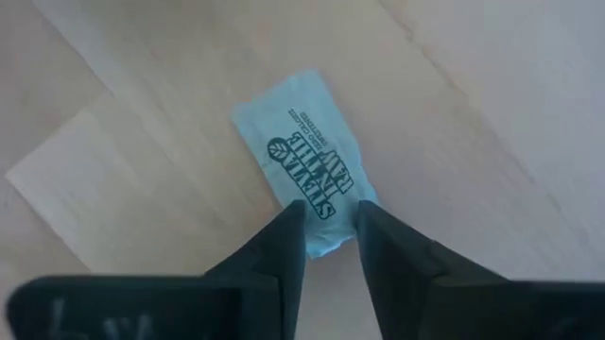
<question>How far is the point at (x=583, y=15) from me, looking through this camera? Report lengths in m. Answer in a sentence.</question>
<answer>It's 0.103 meters away.</answer>
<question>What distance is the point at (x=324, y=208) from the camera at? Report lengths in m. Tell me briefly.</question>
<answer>0.100 meters.</answer>
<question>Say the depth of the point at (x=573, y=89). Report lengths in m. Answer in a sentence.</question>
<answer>I'd say 0.103 meters.</answer>
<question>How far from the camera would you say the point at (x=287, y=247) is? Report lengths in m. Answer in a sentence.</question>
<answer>It's roughly 0.071 meters from the lens.</answer>
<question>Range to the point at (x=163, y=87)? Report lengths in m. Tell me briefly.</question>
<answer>0.099 meters or so.</answer>
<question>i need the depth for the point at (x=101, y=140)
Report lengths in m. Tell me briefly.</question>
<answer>Approximately 0.098 meters.</answer>
